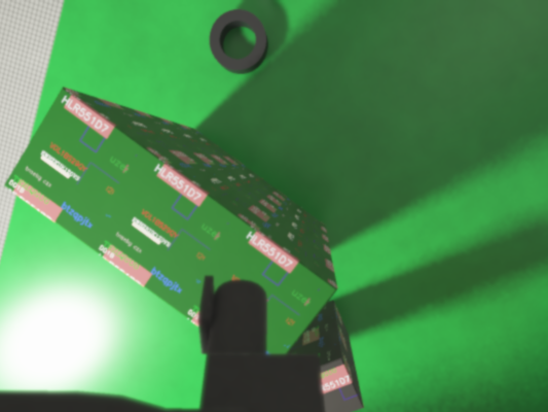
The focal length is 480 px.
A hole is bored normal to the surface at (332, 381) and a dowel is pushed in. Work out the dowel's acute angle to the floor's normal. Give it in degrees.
About 0 deg
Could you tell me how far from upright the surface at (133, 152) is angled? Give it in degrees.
About 90 deg
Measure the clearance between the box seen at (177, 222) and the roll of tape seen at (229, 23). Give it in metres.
About 0.061 meters
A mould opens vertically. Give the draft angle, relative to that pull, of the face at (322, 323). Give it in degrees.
About 0 deg
